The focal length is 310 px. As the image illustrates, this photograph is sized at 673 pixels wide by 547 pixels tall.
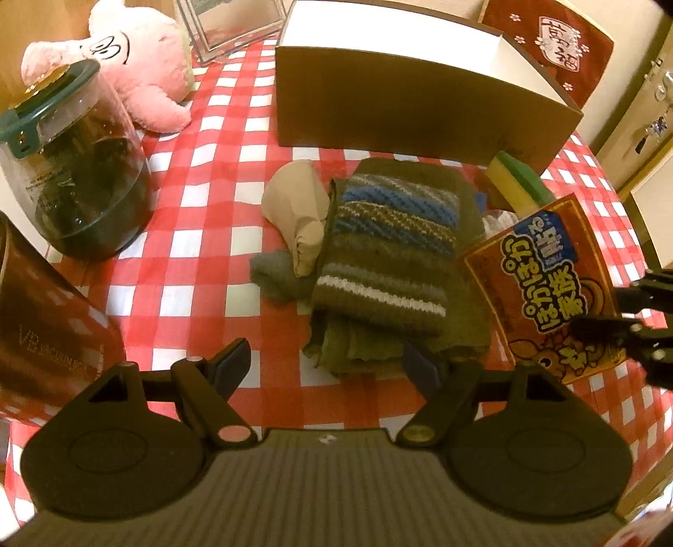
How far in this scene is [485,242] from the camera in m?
0.205

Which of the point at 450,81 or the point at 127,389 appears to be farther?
the point at 450,81

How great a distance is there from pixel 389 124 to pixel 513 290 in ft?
0.656

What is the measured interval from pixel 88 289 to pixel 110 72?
0.221 m

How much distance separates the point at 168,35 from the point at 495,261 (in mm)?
398

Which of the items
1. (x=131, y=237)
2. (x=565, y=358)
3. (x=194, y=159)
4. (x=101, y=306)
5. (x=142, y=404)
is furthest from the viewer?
(x=194, y=159)

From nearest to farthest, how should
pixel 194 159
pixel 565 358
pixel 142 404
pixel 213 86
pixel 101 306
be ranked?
1. pixel 142 404
2. pixel 565 358
3. pixel 101 306
4. pixel 194 159
5. pixel 213 86

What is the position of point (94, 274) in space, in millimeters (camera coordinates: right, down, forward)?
(-215, 7, 233)

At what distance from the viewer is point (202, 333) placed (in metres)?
0.221

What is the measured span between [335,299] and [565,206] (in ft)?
0.535

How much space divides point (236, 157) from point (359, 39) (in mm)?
301

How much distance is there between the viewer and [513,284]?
19.7 centimetres

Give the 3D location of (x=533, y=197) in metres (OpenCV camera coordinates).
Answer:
(0.196, -0.066, 0.245)

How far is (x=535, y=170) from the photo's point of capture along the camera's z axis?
1.077 feet

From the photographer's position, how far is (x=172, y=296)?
0.232 metres

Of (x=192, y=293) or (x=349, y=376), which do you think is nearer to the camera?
(x=349, y=376)

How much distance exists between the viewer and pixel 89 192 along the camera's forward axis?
0.590 feet

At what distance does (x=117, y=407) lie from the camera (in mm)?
60

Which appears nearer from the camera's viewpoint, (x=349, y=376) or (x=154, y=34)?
(x=349, y=376)

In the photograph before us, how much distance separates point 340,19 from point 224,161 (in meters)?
0.303

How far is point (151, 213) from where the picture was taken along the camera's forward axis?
0.874 feet

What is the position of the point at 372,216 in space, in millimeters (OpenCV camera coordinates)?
(33, -36, 221)

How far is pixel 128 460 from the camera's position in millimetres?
44
